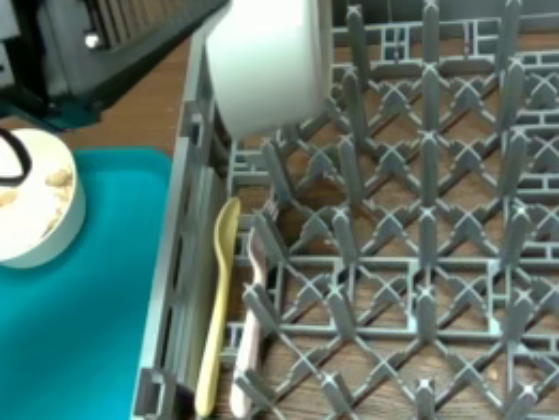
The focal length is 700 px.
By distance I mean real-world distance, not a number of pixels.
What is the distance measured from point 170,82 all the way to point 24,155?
15.0cm

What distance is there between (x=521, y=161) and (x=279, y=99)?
0.186 m

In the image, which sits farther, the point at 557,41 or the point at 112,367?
the point at 557,41

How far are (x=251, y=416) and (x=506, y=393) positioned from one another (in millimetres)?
165

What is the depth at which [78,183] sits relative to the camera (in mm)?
556

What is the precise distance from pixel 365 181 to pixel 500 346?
0.159m

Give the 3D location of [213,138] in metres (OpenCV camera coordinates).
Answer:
(-0.050, -0.053, 0.523)

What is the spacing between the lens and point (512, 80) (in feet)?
1.507

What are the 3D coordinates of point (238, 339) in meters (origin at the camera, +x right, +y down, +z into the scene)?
(-0.030, 0.093, 0.491)

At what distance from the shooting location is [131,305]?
1.746ft

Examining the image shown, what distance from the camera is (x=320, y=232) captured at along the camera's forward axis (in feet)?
1.686

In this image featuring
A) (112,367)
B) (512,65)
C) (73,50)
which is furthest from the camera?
(112,367)

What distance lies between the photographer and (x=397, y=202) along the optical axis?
527 mm

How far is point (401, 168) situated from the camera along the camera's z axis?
0.520m

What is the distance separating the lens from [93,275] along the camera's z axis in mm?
551

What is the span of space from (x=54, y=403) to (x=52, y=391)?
0.034 feet

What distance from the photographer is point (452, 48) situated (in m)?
0.571

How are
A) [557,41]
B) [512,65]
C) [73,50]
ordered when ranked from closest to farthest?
[73,50], [512,65], [557,41]

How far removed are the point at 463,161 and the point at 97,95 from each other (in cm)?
31.2

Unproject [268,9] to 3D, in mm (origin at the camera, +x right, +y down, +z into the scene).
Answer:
(-6, -89, 319)

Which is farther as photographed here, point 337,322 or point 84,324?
point 84,324

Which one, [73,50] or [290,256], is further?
[290,256]

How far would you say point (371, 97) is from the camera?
22.40 inches
